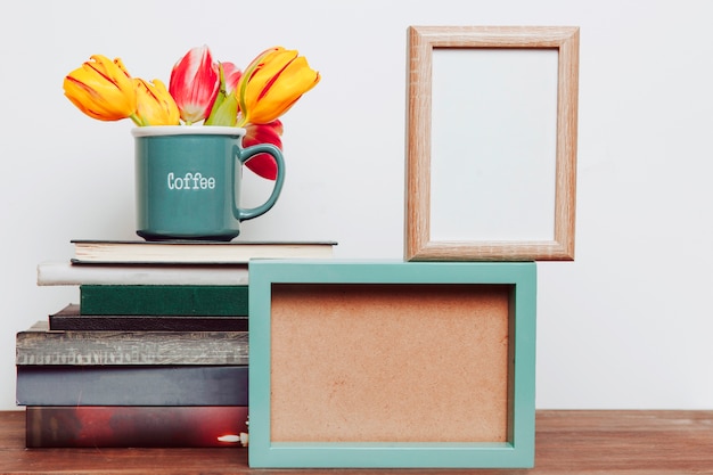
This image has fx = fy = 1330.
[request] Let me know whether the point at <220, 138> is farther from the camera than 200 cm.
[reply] No
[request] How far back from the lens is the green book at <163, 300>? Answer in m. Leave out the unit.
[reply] 1.041
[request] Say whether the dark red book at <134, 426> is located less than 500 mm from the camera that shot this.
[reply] No
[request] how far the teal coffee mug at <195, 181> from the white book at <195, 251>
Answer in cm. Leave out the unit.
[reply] 6.3
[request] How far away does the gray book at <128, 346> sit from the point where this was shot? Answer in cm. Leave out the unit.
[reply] 102.9
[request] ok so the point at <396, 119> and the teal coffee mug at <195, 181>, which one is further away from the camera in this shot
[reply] point at <396, 119>
